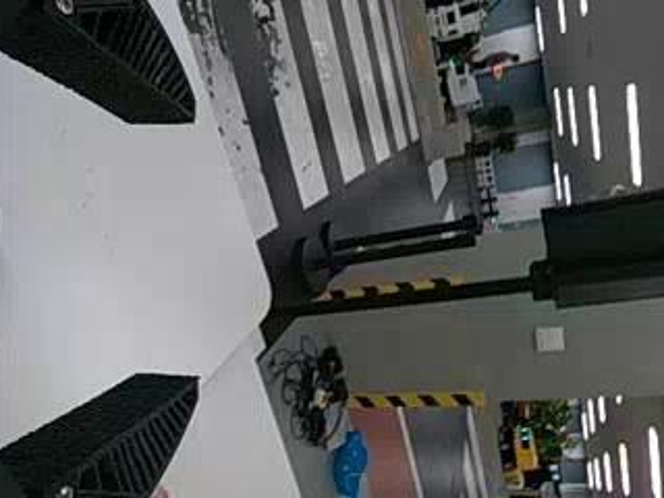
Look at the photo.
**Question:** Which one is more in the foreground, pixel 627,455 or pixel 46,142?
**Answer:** Pixel 46,142

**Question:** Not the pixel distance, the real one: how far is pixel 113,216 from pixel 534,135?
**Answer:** ~14.36 m

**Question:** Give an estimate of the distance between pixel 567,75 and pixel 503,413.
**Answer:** ~7.52 m

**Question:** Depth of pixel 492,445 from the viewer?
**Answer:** ~8.44 m

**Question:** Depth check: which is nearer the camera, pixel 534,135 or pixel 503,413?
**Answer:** Pixel 503,413

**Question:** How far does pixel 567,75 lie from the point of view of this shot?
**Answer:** ~9.19 m

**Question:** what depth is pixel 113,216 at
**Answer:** ~0.41 m

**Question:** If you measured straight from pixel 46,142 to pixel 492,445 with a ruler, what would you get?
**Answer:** ~9.55 m

